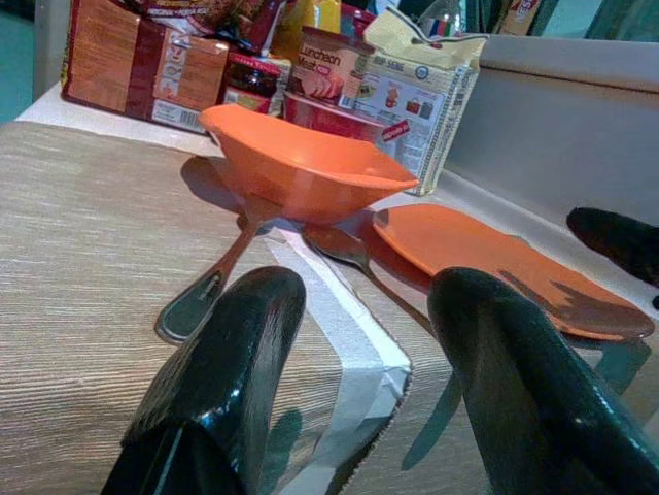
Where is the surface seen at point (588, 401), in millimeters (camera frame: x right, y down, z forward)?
(36, 21, 58)

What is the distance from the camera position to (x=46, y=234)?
0.194 m

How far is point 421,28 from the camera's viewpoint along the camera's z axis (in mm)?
606

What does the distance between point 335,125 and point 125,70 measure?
0.239 meters

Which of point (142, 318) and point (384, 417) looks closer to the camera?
point (142, 318)

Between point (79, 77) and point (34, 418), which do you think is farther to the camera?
point (79, 77)

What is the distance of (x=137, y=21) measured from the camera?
43.3 cm

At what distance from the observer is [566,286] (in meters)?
0.361

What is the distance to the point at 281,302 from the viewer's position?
0.089 meters

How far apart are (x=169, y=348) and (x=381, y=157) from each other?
0.313 m

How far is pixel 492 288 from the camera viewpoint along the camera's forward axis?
3.34 inches

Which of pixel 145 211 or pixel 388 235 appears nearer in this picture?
pixel 145 211

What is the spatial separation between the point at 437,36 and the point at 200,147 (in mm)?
378

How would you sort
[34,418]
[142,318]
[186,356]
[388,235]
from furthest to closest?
[388,235]
[142,318]
[34,418]
[186,356]

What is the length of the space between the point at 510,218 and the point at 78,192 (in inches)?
19.65

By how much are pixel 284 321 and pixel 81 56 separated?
0.484 m

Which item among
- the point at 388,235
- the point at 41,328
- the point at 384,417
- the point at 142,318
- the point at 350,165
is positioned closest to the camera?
the point at 41,328

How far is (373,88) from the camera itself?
0.557m

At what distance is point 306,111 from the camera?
1.504 feet

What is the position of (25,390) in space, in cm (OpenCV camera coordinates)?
(-8.9, 4.0, 11.9)

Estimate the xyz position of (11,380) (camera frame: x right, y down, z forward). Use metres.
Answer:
(-0.093, 0.037, 0.120)

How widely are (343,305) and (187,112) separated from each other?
0.374 meters

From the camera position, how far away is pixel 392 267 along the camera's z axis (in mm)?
301
